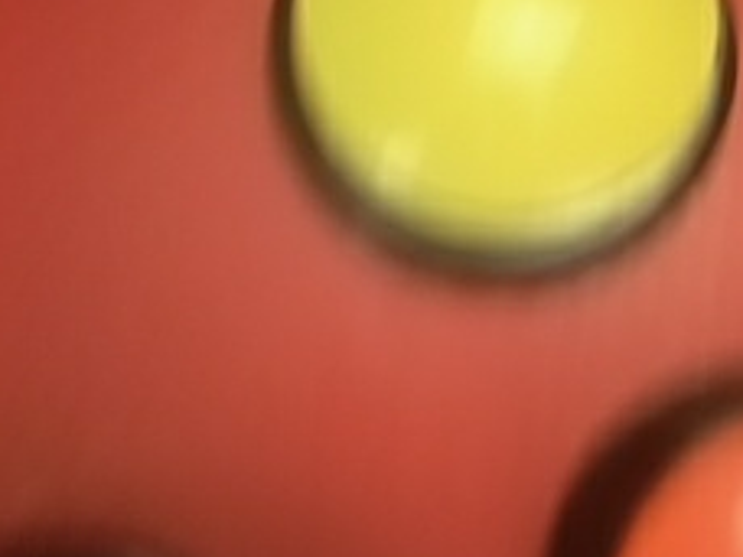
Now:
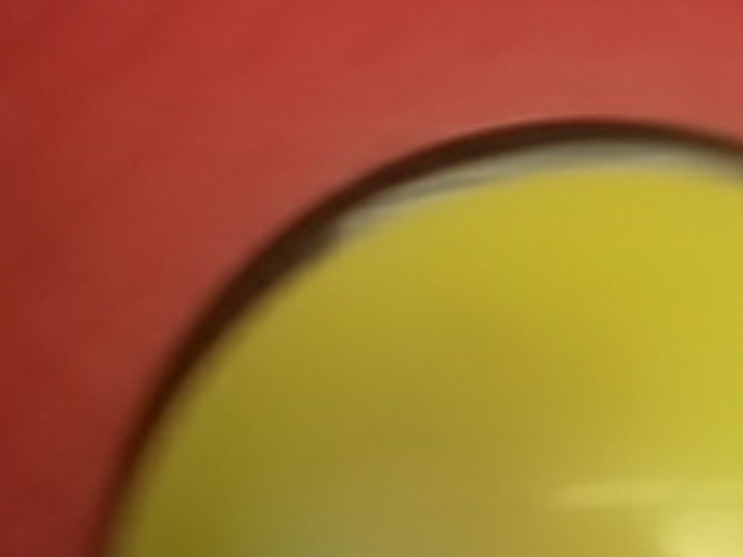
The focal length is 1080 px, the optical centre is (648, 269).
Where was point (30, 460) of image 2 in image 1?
out of view
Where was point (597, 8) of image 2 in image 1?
out of view
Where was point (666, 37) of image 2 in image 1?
out of view
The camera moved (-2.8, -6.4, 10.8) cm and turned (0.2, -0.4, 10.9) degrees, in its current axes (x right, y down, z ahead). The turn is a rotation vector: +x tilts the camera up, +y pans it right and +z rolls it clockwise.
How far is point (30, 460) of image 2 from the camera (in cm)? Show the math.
Match in image 1: out of view, so can't triangulate
Depth by eye ≈ 9.7 cm
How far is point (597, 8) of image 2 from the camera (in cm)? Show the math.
Match in image 1: out of view, so can't triangulate
Depth by eye ≈ 10.6 cm
